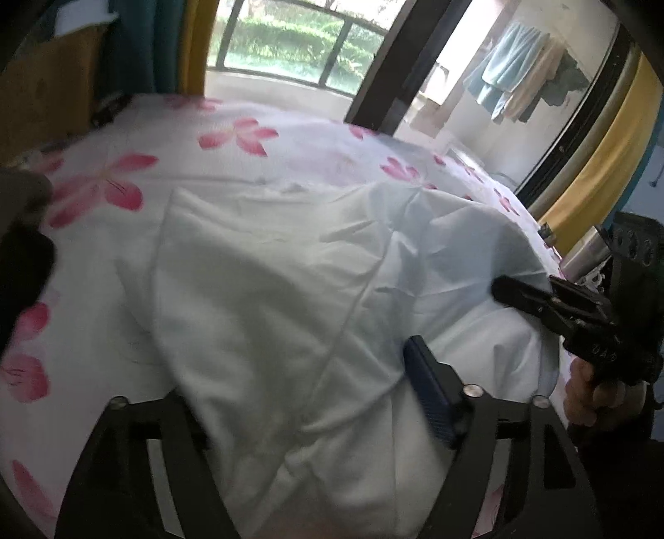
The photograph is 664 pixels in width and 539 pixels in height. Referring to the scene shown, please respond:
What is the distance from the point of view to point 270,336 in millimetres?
100

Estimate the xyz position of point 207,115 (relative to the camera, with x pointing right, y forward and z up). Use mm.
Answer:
(-154, 254, 199)

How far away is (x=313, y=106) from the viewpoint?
1.54m

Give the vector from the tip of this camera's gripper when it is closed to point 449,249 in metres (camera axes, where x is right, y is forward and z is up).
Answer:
(0.076, 0.019, 0.049)

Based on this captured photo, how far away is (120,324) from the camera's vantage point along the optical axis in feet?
0.32

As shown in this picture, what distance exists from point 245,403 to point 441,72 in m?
2.42

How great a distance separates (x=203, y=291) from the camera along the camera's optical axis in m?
0.10

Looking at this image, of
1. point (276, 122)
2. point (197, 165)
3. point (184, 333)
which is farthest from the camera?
point (276, 122)

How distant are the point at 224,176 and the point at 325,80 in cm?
181.7

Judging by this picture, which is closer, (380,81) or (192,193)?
(192,193)

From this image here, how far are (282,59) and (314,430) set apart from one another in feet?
6.33

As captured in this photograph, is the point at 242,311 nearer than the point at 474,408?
No

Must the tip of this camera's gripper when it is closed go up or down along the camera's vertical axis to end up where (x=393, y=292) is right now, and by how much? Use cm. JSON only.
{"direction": "up", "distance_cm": 2.5}

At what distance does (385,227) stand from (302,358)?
8.8cm

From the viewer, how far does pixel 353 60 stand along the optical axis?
54.01 inches

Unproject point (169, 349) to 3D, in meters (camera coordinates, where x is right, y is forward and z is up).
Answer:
(-0.063, 0.083, -0.031)

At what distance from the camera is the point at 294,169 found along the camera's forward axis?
0.793 feet

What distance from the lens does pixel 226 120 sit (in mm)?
262

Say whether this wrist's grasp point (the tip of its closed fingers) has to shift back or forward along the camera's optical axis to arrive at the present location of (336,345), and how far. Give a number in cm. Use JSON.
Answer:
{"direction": "back", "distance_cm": 2.7}

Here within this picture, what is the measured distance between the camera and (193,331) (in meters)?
0.09

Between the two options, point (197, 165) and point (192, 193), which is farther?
point (197, 165)

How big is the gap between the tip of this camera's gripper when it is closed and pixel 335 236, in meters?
0.06

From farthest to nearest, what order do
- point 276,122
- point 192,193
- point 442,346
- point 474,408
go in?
point 276,122, point 192,193, point 442,346, point 474,408

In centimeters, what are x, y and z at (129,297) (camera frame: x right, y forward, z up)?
(-10.8, 10.7, -1.4)

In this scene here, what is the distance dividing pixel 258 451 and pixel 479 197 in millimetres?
540

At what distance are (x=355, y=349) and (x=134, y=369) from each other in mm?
105

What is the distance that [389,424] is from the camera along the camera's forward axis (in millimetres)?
99
